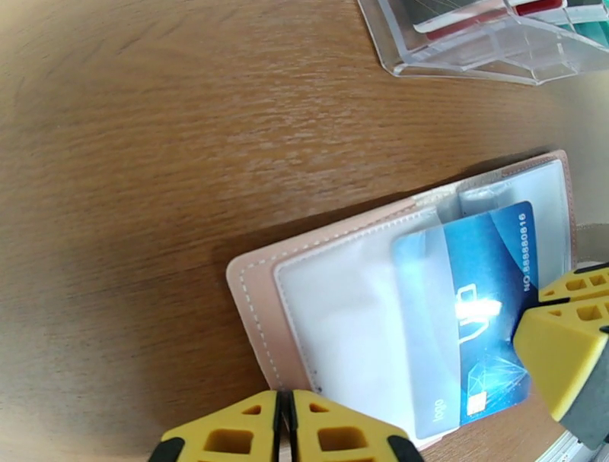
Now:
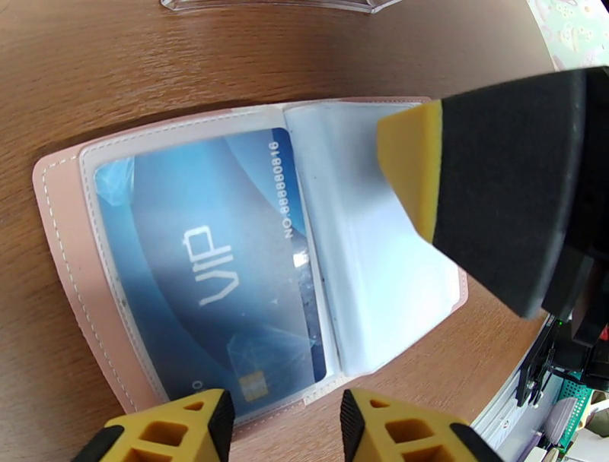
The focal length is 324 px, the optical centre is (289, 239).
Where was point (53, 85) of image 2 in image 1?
[277, 143]
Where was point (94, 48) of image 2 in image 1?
[319, 107]
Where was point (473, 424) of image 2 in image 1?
[543, 453]
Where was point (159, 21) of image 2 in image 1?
[381, 86]
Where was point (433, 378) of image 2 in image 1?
[531, 412]
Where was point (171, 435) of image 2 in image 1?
on the gripper
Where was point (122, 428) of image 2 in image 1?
on the gripper
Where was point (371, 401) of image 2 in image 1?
on the gripper
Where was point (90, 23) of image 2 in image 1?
[308, 75]
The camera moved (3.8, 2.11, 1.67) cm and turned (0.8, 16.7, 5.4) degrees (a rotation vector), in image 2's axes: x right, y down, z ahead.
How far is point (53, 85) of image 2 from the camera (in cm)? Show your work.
Same point in image 1: (277, 143)
Lens distortion: too large to triangulate
Depth by eye ≈ 6.3 cm
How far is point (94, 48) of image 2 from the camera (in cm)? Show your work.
Same point in image 1: (319, 107)
Lens distortion: too large to triangulate
Depth by eye ≈ 6.7 cm
